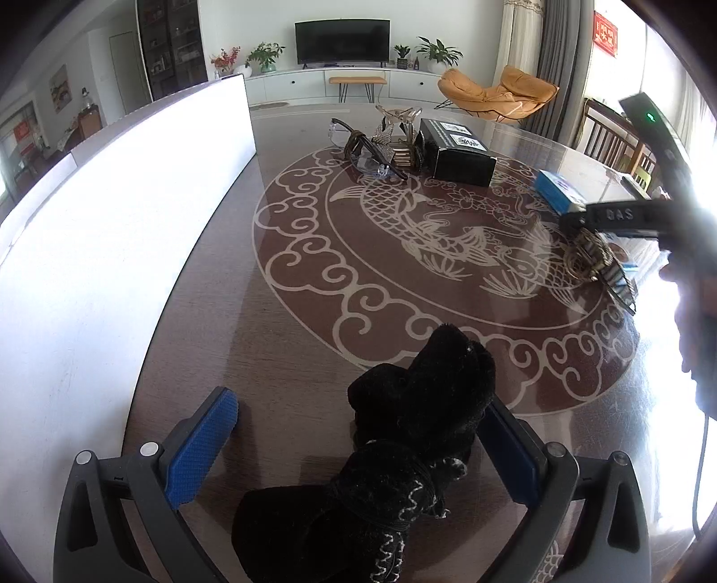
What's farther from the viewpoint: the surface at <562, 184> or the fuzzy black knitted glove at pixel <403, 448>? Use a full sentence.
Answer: Comparing the surface at <562, 184> with the fuzzy black knitted glove at pixel <403, 448>, the object at greater depth is the surface at <562, 184>.
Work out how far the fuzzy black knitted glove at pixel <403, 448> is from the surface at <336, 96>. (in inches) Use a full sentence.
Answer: The surface at <336, 96> lies at a distance from the fuzzy black knitted glove at pixel <403, 448> of about 107.6 in.
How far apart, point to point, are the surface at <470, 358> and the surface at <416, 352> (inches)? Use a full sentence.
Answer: The distance of the surface at <470, 358> from the surface at <416, 352> is about 2.0 in.
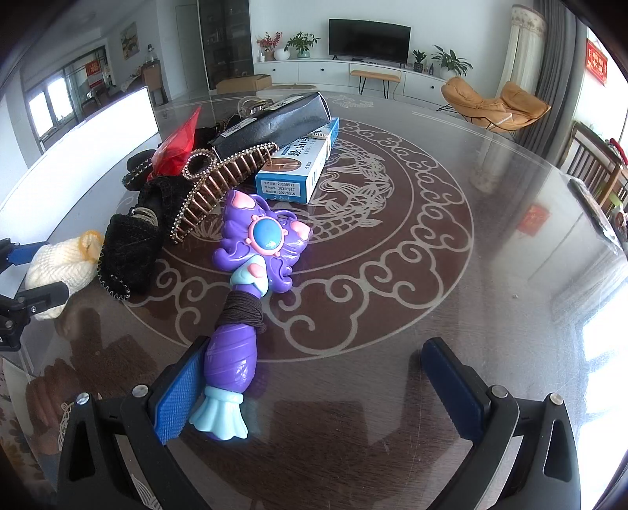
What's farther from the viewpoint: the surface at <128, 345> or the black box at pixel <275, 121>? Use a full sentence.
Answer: Comparing the surface at <128, 345> with the black box at pixel <275, 121>, the object at greater depth is the black box at pixel <275, 121>.
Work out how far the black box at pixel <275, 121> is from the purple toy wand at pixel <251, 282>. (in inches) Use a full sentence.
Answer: The purple toy wand at pixel <251, 282> lies at a distance from the black box at pixel <275, 121> of about 5.5 in.
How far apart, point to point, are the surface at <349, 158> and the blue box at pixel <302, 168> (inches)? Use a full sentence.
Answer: The distance of the surface at <349, 158> from the blue box at pixel <302, 168> is about 3.1 in.
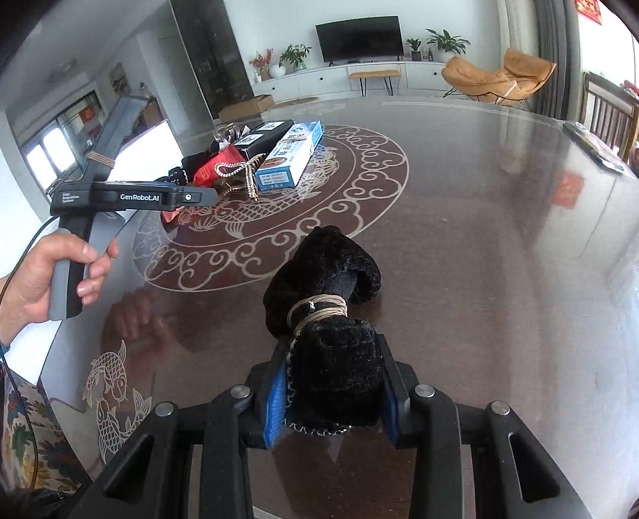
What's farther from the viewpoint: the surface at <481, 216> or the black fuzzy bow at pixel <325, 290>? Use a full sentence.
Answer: Comparing the surface at <481, 216> with the black fuzzy bow at pixel <325, 290>, the object at greater depth is the surface at <481, 216>.
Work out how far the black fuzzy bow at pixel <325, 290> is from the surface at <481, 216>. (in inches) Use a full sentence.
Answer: The surface at <481, 216> lies at a distance from the black fuzzy bow at pixel <325, 290> of about 5.9 in.
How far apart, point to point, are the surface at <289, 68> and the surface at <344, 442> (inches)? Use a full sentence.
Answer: The distance of the surface at <289, 68> from the surface at <344, 442> is about 121.6 in.
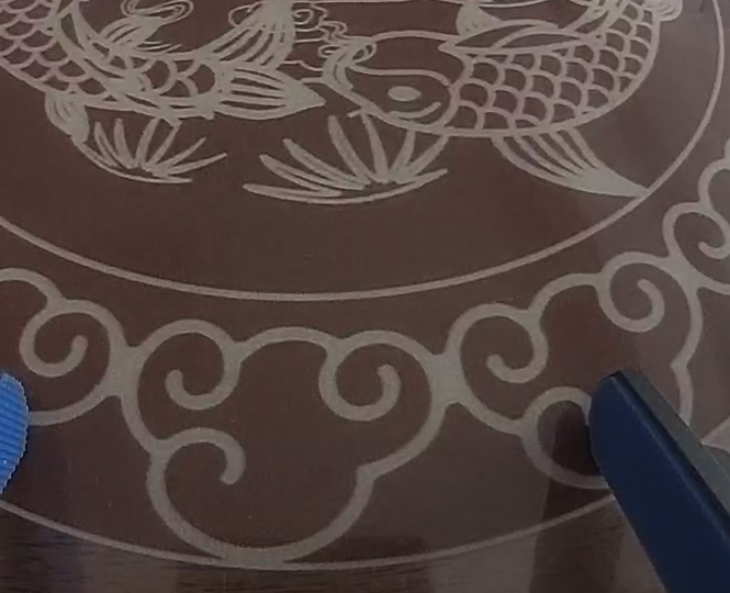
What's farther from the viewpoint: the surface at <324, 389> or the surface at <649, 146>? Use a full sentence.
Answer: Comparing the surface at <324, 389> with the surface at <649, 146>, the object at greater depth is the surface at <649, 146>.
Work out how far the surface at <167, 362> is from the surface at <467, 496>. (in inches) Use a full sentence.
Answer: The surface at <467, 496> lies at a distance from the surface at <167, 362> of about 2.2 in.
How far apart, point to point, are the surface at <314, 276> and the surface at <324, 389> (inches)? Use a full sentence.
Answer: The distance of the surface at <314, 276> from the surface at <324, 389> is about 0.9 in.
